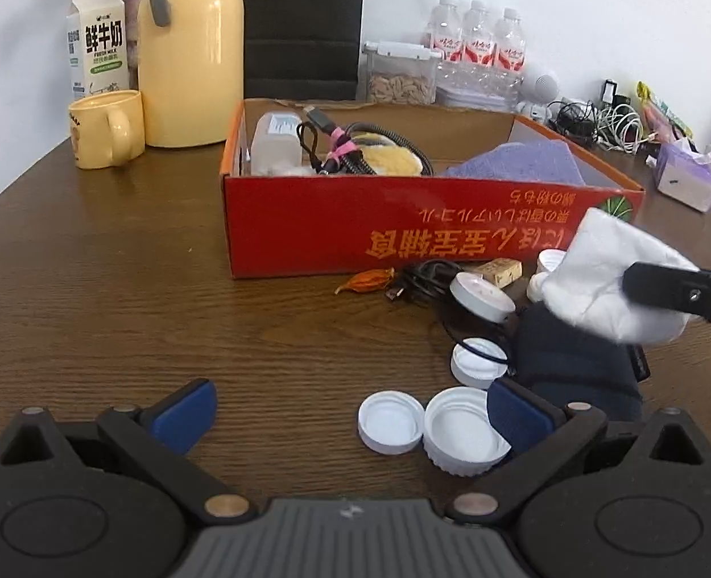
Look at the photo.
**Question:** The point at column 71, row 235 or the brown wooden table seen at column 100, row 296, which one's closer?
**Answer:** That would be the brown wooden table seen at column 100, row 296.

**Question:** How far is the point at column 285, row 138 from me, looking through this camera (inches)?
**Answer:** About 12.4 in.

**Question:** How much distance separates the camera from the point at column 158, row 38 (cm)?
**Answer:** That's 39.2 cm.

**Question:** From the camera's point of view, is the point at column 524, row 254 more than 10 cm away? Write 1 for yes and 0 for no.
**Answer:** 1

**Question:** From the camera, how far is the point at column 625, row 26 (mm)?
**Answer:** Looks like 661 mm.

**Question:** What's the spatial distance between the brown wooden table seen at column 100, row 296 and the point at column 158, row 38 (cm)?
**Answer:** Close to 33.5 cm.

